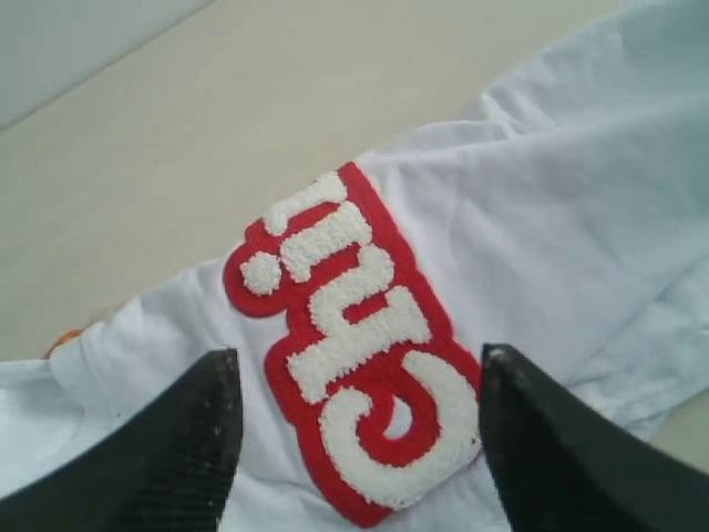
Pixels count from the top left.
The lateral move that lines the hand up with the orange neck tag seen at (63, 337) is 0.170 m to the left.
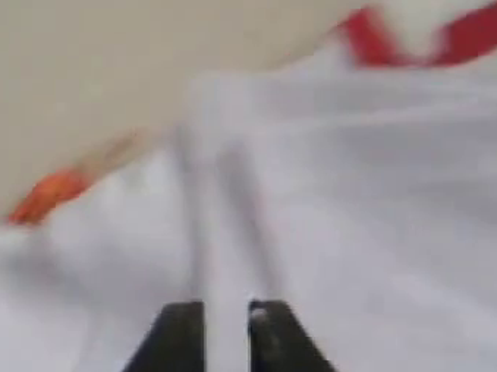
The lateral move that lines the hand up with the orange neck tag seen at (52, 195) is 0.061 m to the left.
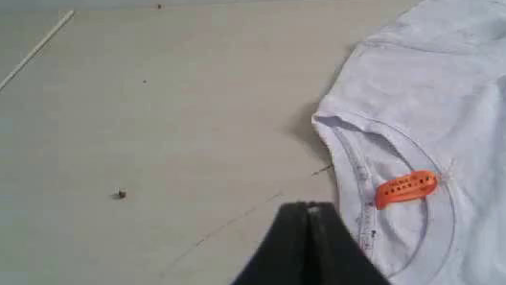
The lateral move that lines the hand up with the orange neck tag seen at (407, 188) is 0.077 m to the right.
